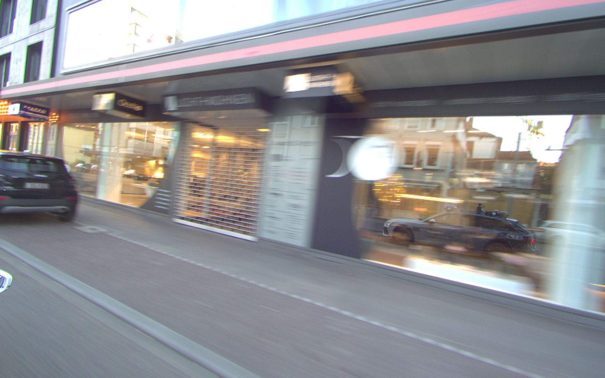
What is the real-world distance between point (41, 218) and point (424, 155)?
11167 millimetres

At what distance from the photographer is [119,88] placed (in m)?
8.27

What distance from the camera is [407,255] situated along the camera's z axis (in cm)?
820

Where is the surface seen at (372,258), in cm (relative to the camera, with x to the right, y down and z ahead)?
(159, 137, 722)

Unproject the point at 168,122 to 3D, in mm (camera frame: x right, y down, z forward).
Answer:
(-4148, -2227, 9530)

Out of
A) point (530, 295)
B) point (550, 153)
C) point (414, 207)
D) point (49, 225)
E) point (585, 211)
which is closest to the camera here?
point (585, 211)

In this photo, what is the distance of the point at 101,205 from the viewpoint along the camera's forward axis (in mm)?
11223

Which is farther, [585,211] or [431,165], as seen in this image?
[431,165]

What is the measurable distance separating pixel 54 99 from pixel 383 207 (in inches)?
490

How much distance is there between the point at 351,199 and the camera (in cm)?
637

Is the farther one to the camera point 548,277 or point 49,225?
point 49,225

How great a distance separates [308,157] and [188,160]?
494 centimetres

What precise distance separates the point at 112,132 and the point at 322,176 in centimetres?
935

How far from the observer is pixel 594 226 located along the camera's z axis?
15.0 feet

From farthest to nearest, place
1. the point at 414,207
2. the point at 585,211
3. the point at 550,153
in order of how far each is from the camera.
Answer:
the point at 414,207 > the point at 550,153 > the point at 585,211

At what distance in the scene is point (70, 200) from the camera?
23.4 feet

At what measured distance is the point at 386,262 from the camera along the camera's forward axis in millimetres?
6982

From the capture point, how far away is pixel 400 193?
10.4 m

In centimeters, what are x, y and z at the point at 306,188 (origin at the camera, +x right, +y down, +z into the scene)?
(5, -18, 687)

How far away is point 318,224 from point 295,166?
4.59 feet

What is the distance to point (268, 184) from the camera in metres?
7.44

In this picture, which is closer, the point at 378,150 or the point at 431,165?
the point at 378,150

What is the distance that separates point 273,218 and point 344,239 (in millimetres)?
1826
